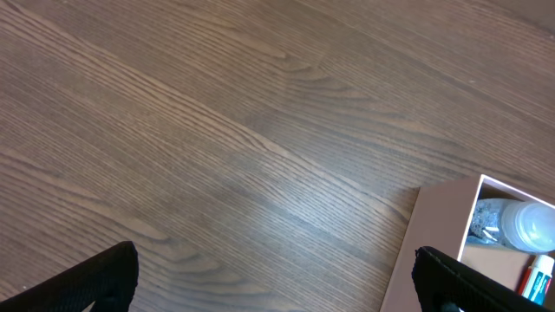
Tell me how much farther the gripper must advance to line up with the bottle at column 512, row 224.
12.1 centimetres more.
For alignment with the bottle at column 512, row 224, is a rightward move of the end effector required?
Yep.
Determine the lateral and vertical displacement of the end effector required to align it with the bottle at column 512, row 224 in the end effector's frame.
The gripper should go 20.2 centimetres right and 8.6 centimetres down.
